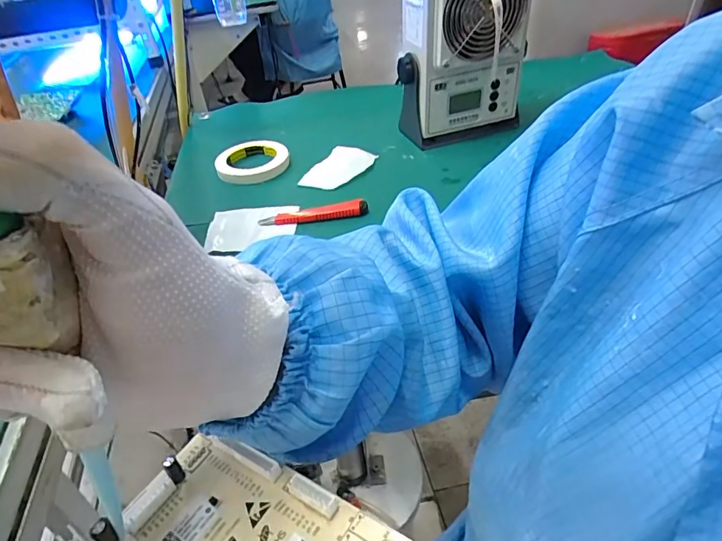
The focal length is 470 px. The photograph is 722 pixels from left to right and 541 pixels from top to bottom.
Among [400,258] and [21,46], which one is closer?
[400,258]

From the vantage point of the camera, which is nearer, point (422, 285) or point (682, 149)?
point (682, 149)

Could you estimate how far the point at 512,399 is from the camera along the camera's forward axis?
28.2 cm

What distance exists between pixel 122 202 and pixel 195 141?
2.488 ft

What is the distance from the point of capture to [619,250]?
0.22 m

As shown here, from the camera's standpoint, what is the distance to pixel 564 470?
219mm

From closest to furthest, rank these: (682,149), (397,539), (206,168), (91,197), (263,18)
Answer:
(91,197) → (397,539) → (682,149) → (206,168) → (263,18)

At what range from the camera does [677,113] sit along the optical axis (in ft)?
0.66

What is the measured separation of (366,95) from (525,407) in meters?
0.72

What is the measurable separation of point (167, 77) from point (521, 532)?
3.515 ft

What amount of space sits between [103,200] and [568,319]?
0.22m

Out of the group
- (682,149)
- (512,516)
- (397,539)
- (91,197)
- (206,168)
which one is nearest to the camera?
(91,197)

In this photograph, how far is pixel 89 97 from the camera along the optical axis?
823 mm

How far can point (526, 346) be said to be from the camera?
0.862ft

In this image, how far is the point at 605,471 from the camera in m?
0.21

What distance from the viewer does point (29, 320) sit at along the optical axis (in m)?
0.11

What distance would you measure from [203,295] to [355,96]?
0.80m

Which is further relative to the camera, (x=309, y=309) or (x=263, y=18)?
(x=263, y=18)

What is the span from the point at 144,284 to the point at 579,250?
0.623ft

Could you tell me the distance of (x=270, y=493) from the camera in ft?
0.61

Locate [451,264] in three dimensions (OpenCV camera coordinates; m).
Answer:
(0.051, -0.003, 0.269)

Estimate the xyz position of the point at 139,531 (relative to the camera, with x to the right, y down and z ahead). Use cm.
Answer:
(-9.0, 10.5, 18.2)

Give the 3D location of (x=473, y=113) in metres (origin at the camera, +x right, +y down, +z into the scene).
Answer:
(0.161, -0.229, 0.694)
